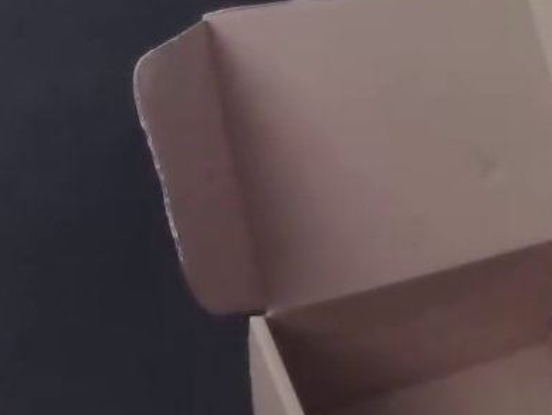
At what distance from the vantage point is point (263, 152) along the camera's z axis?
31.8cm

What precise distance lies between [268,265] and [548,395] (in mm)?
179

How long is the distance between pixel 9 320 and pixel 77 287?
0.147 feet

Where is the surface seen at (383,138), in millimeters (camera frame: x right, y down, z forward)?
(46, -29, 331)

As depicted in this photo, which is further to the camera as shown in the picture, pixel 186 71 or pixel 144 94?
pixel 186 71

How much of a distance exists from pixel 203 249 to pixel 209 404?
0.156 metres

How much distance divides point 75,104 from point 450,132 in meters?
0.311

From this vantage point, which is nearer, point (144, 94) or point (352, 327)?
point (144, 94)

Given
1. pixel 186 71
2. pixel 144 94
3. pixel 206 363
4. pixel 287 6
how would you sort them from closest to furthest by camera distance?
1. pixel 144 94
2. pixel 186 71
3. pixel 287 6
4. pixel 206 363

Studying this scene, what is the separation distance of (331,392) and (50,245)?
0.638ft

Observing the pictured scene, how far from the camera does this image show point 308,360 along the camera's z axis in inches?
13.56

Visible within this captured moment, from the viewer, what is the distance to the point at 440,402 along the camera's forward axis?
0.382 meters

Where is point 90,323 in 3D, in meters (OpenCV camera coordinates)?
(-0.101, 0.063, 0.414)

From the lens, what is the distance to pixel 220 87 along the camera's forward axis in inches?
12.36

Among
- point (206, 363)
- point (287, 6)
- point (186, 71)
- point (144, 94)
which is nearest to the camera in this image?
point (144, 94)

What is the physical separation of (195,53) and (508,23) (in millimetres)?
157

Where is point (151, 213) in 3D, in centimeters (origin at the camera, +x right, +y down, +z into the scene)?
(-7.6, 0.4, 47.5)

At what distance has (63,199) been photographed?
48.2 cm

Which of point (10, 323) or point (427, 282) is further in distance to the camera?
point (10, 323)

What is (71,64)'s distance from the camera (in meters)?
0.590

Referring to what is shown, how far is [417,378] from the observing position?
0.386 metres

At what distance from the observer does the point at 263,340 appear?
0.303 m

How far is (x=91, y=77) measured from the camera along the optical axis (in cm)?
57.7
